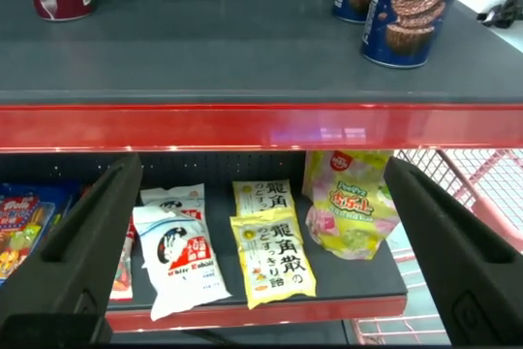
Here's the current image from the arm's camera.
* **closest between the can at pixel (404, 20) and the yellow bag at pixel (277, 272):** The can.
* **object width the yellow bag at pixel (277, 272):** 11.5cm.
* **distance from the yellow bag at pixel (277, 272) to the can at pixel (404, 20):** 40.2cm.
